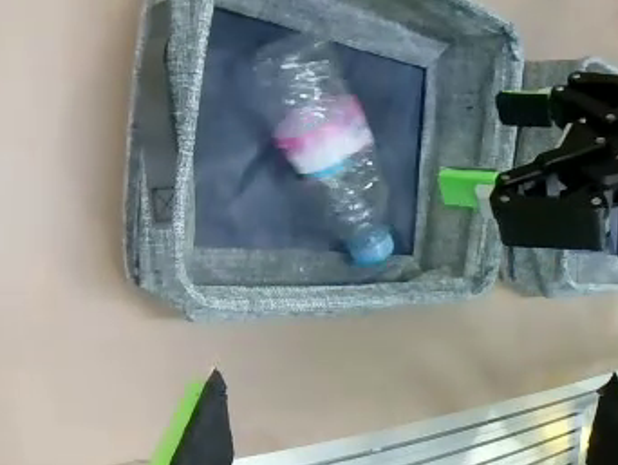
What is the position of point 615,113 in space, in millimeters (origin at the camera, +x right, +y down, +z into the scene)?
(175, -69, 344)

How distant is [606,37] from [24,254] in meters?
0.698

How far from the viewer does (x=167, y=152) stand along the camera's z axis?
34.2 cm

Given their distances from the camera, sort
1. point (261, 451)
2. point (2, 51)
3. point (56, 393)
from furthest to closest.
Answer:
1. point (261, 451)
2. point (56, 393)
3. point (2, 51)

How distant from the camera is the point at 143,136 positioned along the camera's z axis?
0.365 meters

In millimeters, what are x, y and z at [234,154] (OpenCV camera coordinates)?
(-50, -51, 432)

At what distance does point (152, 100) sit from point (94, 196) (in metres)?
0.070

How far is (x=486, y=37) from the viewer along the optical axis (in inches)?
19.80

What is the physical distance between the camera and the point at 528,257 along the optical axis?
0.587 m

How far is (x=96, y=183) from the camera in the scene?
383mm

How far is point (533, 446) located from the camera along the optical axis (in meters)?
0.926

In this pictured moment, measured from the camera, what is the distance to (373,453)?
2.379ft

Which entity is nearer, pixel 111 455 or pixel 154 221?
pixel 154 221

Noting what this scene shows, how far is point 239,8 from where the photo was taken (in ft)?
1.373

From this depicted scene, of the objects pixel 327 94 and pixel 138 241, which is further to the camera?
pixel 327 94

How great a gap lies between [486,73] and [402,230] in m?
0.149

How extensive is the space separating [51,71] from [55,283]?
0.124m
